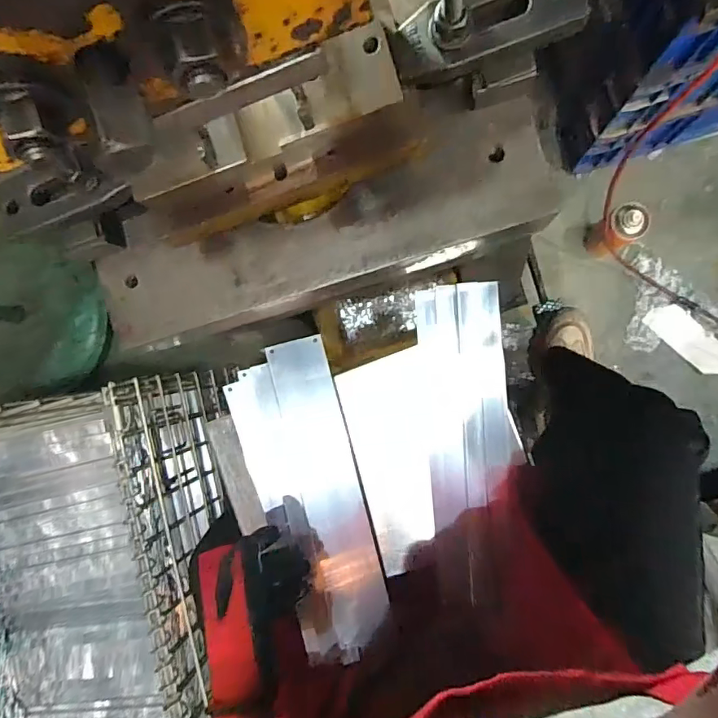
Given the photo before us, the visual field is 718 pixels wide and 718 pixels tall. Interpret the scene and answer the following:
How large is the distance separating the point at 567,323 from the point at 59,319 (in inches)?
42.49

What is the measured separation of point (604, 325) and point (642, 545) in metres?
0.69

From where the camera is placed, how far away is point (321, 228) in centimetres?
37.0

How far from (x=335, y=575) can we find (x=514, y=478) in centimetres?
21.3

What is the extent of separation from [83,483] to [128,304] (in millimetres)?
834

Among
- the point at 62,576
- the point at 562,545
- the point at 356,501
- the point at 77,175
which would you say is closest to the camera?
the point at 77,175

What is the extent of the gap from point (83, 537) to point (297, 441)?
31.96 inches

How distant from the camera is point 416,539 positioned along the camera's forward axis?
1.656ft

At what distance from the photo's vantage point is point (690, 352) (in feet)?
3.12

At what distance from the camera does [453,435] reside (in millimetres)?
493

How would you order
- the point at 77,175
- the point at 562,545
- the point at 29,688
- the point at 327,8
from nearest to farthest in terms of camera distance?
the point at 327,8 < the point at 77,175 < the point at 562,545 < the point at 29,688

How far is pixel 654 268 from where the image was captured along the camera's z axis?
3.158ft

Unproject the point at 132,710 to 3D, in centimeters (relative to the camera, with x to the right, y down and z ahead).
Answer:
(-48.9, 75.7, 104.4)

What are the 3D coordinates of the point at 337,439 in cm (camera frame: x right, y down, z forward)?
(-2.3, 8.8, 52.4)

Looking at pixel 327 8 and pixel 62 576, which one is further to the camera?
pixel 62 576

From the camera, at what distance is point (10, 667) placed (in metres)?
0.88

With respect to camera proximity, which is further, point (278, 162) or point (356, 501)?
point (356, 501)

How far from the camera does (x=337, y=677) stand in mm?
485

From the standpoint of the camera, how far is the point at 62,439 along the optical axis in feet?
3.33

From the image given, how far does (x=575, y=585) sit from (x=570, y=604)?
0.059 ft

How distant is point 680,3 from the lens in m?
0.58

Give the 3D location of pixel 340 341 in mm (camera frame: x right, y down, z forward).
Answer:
(-35, -34, 936)

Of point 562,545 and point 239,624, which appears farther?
point 562,545
